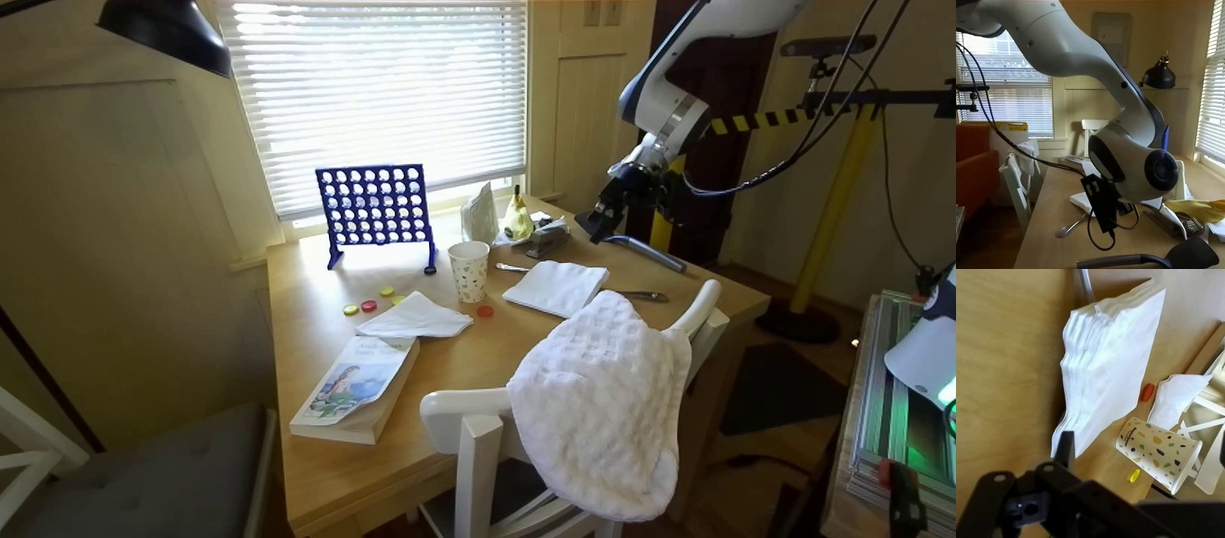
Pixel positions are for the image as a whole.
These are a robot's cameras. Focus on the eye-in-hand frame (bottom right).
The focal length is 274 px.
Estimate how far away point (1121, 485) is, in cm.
57.0
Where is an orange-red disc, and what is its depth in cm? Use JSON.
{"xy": [1147, 392], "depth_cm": 43.2}
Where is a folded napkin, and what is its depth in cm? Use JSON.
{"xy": [1178, 395], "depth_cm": 54.6}
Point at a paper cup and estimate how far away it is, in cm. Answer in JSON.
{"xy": [1158, 452], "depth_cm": 38.6}
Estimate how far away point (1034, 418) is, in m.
0.232
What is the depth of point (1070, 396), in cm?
21.6
